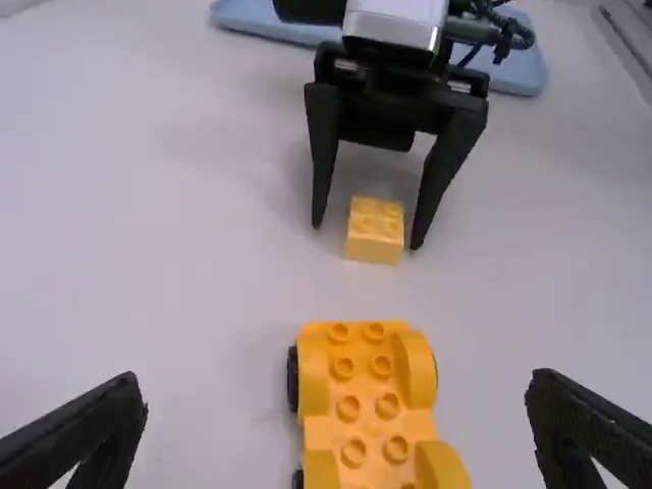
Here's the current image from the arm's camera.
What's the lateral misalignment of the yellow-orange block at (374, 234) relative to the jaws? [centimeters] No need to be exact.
Right: 2 centimeters.

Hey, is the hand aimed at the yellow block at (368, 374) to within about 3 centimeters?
No.

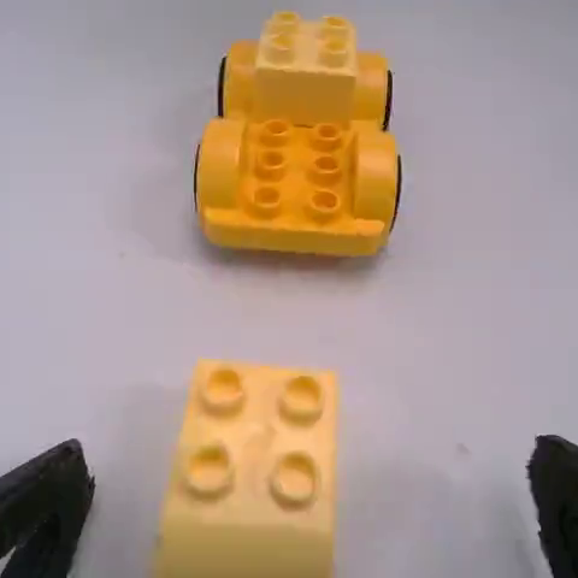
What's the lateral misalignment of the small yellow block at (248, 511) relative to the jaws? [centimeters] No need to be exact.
Left: 1 centimeter.

